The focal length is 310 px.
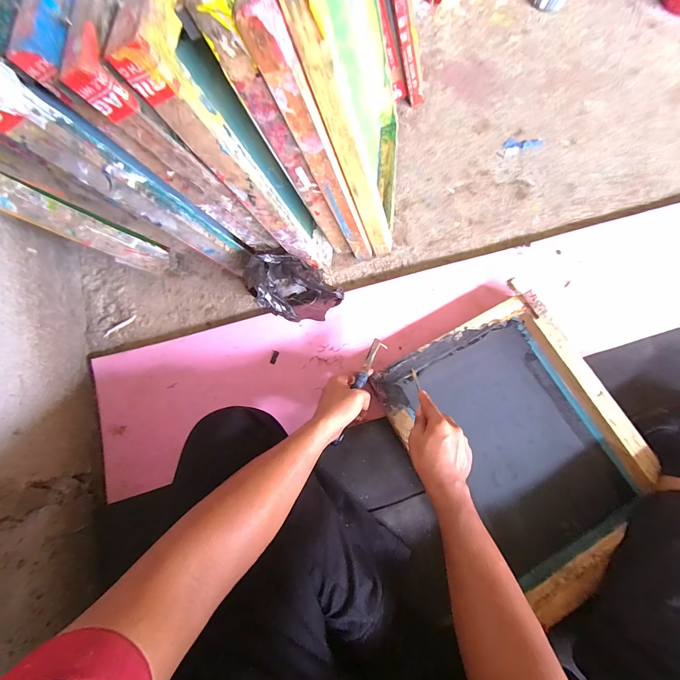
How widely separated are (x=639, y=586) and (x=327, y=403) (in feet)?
1.680

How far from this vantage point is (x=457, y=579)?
1.230 feet

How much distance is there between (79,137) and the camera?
13.60 inches

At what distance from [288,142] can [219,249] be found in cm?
20.7

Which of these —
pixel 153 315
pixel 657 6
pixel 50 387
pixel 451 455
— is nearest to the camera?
pixel 451 455

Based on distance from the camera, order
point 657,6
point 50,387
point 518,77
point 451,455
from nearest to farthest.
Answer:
1. point 451,455
2. point 50,387
3. point 518,77
4. point 657,6

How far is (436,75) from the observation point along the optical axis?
2.737ft

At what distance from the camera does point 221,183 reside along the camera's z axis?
1.387 feet

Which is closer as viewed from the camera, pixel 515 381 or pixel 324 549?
pixel 324 549

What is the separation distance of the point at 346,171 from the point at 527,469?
59.3cm

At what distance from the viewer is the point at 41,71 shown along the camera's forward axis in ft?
0.970

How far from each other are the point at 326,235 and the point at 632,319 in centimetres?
65.0

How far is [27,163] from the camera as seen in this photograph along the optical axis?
400mm

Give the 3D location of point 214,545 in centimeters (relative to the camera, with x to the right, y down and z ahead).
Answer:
(-13.0, 21.1, 32.1)

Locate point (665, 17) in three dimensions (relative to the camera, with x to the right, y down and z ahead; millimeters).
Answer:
(937, -929, 899)

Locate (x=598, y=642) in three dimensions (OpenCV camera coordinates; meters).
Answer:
(0.365, 0.427, 0.440)

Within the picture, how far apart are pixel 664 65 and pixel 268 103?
1.118m

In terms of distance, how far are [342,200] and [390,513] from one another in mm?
550

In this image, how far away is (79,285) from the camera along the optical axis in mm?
641

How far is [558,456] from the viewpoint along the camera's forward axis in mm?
549

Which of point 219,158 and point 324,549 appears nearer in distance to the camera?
point 219,158

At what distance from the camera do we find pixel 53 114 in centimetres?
32.4

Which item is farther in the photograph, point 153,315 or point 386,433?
point 153,315
